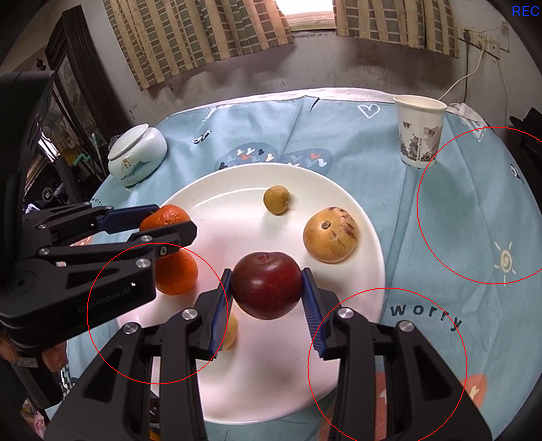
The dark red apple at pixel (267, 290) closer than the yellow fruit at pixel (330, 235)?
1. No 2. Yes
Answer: 2
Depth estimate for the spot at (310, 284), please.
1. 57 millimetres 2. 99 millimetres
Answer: 2
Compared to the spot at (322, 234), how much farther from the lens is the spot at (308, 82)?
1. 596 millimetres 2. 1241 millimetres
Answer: 1
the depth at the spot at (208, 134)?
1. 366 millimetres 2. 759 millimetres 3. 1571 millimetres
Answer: 1
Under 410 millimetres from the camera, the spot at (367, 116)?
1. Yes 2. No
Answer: 1
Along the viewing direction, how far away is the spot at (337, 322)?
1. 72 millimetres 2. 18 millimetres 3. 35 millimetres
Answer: 1
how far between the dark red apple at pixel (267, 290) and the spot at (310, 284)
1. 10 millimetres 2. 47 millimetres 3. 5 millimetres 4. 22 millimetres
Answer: 4
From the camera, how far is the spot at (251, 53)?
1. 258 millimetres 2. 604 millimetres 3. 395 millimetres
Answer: 2
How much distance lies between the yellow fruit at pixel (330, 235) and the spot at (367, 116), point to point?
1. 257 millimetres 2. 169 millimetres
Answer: 1
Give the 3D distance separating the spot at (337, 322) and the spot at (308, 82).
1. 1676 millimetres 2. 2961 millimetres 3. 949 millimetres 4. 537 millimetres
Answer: 3
